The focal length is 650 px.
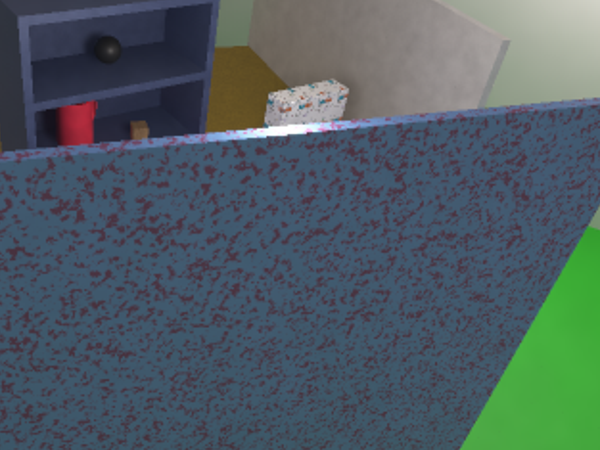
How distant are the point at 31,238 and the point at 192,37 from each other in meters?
0.732

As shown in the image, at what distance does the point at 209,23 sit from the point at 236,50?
107.2 cm

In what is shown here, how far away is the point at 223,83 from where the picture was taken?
2.085 meters

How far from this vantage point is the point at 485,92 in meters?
1.403

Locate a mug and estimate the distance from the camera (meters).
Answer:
(75, 123), 1.263 meters

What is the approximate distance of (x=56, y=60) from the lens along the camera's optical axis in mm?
1259

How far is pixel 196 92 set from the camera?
1.378m

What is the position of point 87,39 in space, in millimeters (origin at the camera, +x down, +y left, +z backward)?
(-391, 443, -1293)

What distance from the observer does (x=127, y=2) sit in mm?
1127

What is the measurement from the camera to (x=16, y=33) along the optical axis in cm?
102.7

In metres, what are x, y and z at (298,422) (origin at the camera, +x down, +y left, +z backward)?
(0.376, 0.007, -1.258)

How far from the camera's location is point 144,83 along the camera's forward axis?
1.244m

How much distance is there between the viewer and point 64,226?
74.4cm
